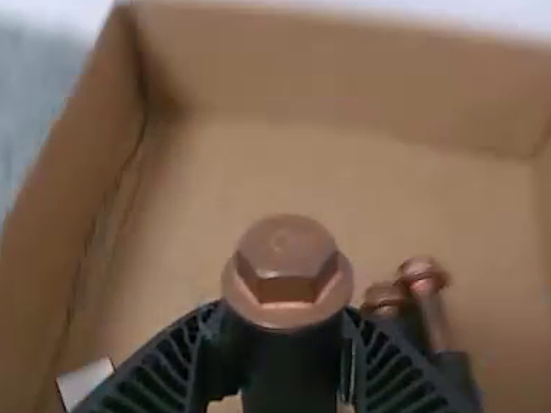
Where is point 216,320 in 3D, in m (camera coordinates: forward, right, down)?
(0.122, -0.011, 0.022)

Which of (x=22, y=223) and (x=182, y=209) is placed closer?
(x=22, y=223)

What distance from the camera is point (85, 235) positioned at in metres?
0.25

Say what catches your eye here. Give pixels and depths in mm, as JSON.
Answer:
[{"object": "sleeved bolt", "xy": [285, 275], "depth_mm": 106}]

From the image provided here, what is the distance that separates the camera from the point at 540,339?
251mm

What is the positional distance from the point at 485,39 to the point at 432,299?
4.13 inches

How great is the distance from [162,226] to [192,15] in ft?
0.28

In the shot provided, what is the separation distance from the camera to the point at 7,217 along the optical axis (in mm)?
190

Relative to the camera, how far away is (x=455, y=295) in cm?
26.0

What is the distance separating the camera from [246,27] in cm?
26.2

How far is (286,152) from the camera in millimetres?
297

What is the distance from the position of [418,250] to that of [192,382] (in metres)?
0.18

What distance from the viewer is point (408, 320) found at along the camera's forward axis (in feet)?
0.78

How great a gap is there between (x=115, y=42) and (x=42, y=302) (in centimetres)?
10.2

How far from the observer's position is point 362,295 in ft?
0.84

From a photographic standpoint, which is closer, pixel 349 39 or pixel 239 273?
pixel 239 273

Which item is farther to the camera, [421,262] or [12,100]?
[12,100]

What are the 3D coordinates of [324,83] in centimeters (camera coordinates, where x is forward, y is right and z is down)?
(28.0, 2.1, -5.3)
